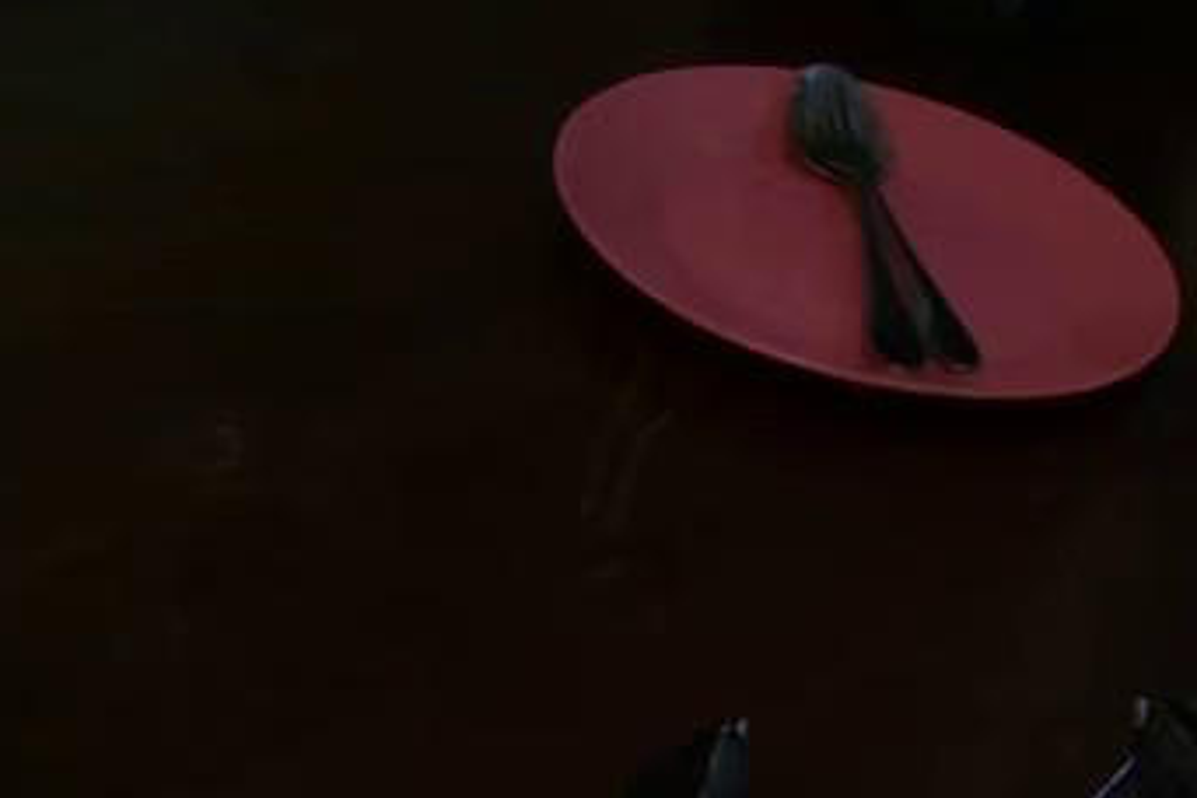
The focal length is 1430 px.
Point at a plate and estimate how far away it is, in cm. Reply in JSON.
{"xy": [684, 183], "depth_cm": 49.2}
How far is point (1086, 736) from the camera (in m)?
0.350
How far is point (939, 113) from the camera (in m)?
0.549
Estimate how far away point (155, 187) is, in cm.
42.2
